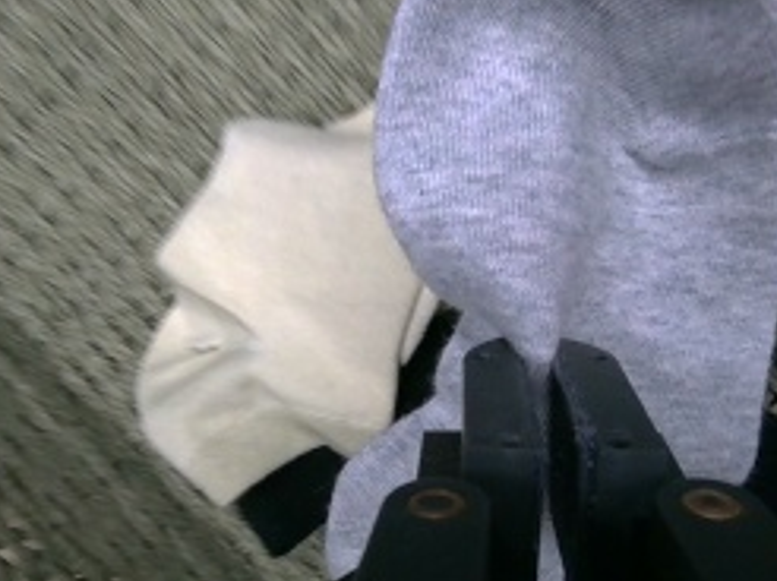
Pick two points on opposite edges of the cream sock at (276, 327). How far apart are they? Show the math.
True size ≈ 8.8 cm
Edge pixels: (218, 154), (317, 447)
Size in the image = √((317 - 218)² + (447 - 154)²) = 309 px
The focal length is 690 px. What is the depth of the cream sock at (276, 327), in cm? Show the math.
Depth = focal length × true size / size in the image = 690 × 8.8 / 309 = 19.7 cm
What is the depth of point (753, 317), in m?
0.148
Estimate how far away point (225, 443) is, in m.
0.190
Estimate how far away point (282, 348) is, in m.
0.183
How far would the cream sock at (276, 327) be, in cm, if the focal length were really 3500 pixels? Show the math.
Depth = focal length × true size / size in the image = 3500 × 8.8 / 309 = 99.7 cm
